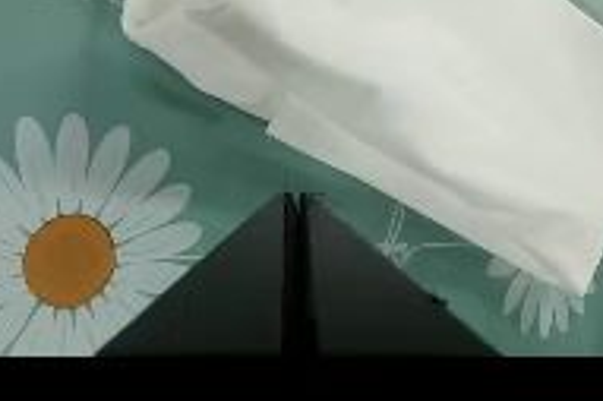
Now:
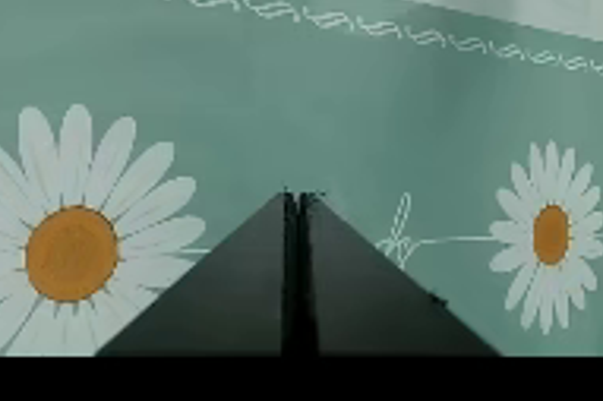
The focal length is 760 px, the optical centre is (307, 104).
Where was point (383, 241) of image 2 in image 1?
[380, 244]
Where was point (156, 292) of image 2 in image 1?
[152, 297]
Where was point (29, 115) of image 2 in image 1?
[26, 125]
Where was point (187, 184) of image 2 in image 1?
[184, 191]
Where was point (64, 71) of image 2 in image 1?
[60, 81]
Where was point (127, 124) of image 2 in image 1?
[123, 133]
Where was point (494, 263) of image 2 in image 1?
[490, 269]
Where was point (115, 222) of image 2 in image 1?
[112, 229]
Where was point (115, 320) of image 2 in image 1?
[113, 326]
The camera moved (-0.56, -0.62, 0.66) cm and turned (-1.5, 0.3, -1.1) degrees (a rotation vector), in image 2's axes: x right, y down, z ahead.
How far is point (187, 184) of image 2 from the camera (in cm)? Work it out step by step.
Same point in image 1: (184, 191)
Lens distortion: small
Corrected for the turn = (184, 191) rotated by (1.5, -0.3, 1.1) degrees = (179, 169)
Parallax in y = 169 - 184 = -15 px
Pixels from centre = 169 - 104 = 65 px
Depth = (focal length * move down - pixels from centre * move ahead) / parallax = (760 * (-0.62) - 65 * 0.66) / (-15) = (-471.2 - 42.9) / (-15) = -514.1 / (-15) = 34.3 cm
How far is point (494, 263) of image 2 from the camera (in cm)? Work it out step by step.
Same point in image 1: (490, 269)
Lens distortion: small
Corrected for the turn = (490, 269) rotated by (1.5, -0.3, 1.1) degrees = (482, 252)
Parallax in x = 482 - 494 = -12 px
Pixels from centre = 482 - 307 = 175 px
Depth = (focal length * move right - pixels from centre * move ahead) / parallax = (760 * (-0.56) - 175 * 0.66) / (-12) = (-425.6 - 115.5) / (-12) = -541.1 / (-12) = 45.1 cm
